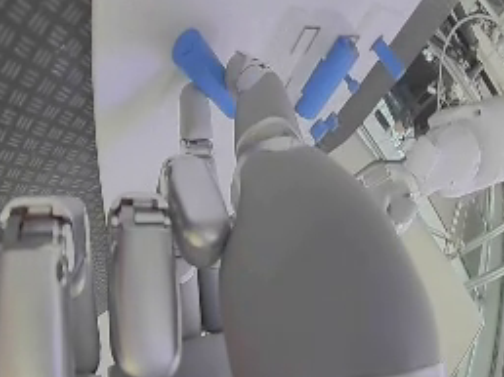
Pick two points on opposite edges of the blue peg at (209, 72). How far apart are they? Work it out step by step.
Physical size ≈ 1.6 cm
Edge pixels: (195, 85), (222, 62)
Apparent size = √((222 − 195)² + (85 − 62)²) = 35 px
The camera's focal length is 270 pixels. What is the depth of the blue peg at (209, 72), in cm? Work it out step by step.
Depth = focal length × physical size / apparent size = 270 × 1.6 / 35 = 12.3 cm
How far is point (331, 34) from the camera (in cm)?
16.7
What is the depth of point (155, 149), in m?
0.16
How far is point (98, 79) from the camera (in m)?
0.10
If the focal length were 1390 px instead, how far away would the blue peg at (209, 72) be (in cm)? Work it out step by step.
Depth = focal length × physical size / apparent size = 1390 × 1.6 / 35 = 63.5 cm
